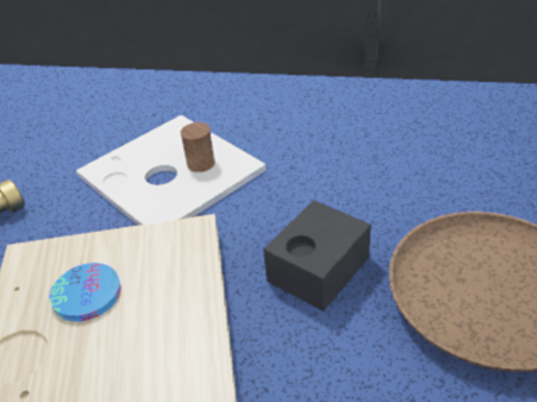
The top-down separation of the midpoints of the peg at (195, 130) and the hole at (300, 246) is 18.5 cm.
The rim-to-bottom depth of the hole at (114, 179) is 0.3 cm.
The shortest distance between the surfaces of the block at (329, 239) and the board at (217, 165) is 9.9 cm.
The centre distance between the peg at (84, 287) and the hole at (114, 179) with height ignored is 16.6 cm.
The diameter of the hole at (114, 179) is 2.4 cm.
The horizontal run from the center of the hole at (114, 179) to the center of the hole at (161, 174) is 4.7 cm.
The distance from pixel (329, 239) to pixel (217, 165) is 18.2 cm.
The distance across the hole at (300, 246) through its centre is 2.4 cm.
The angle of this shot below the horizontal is 41 degrees.
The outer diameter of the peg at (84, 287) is 5.4 cm.
